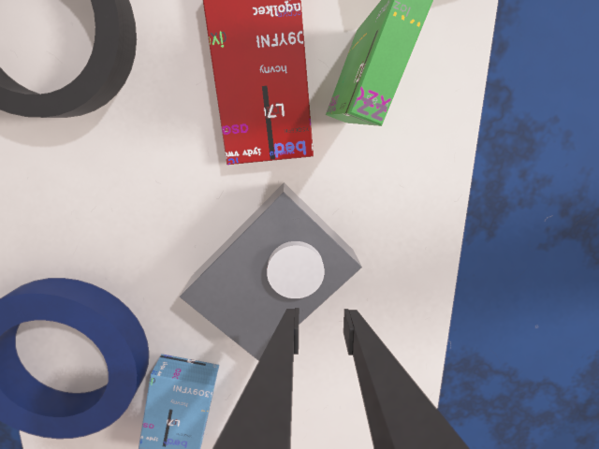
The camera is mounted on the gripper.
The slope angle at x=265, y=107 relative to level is 0 deg.
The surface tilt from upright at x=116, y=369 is 90 deg.
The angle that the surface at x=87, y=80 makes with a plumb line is 90 deg.
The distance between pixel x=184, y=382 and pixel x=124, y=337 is 5.1 cm.
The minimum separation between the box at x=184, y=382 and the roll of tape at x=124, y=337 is 0.8 cm.
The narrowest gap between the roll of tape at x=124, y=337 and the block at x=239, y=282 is 5.2 cm.
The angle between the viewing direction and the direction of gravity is 16 deg.
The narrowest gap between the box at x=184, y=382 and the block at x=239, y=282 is 4.0 cm.
